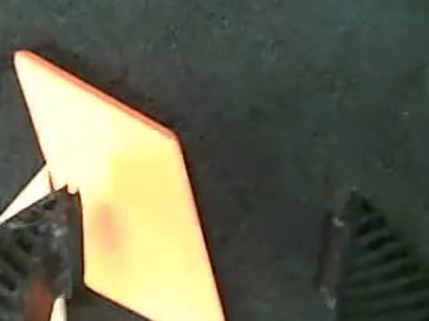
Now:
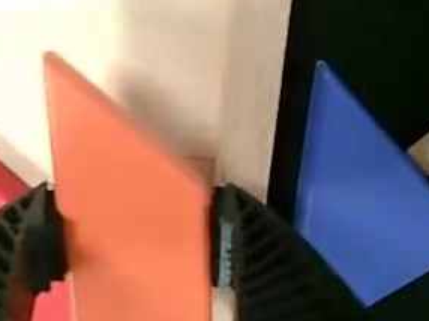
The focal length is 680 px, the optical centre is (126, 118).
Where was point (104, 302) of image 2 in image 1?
out of view
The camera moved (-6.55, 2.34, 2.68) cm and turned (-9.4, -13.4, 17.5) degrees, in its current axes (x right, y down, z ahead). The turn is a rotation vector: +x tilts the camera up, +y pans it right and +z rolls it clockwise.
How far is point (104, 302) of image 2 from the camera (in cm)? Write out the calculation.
Same point in image 1: out of view, so can't triangulate
Depth: about 12.8 cm
